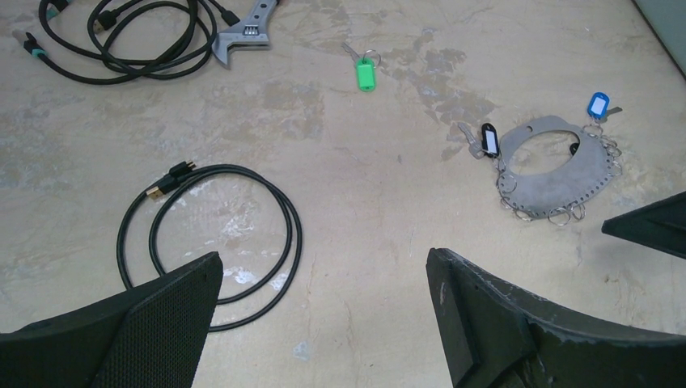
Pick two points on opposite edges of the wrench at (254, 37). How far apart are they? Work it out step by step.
Real size: about 4.4 cm
Edges: (241, 21), (265, 49)
Size in the image = sqrt((265 - 241)^2 + (49 - 21)^2) = 37 px
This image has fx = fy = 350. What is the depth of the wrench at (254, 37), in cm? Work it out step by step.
Distance = focal length * real size / size in the image = 350 * 4.4 / 37 = 41.6 cm
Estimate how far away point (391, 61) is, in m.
0.459
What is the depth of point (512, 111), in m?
0.457
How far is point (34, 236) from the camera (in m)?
0.336
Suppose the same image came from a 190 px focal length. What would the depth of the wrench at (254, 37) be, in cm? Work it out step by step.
Distance = focal length * real size / size in the image = 190 * 4.4 / 37 = 22.6 cm
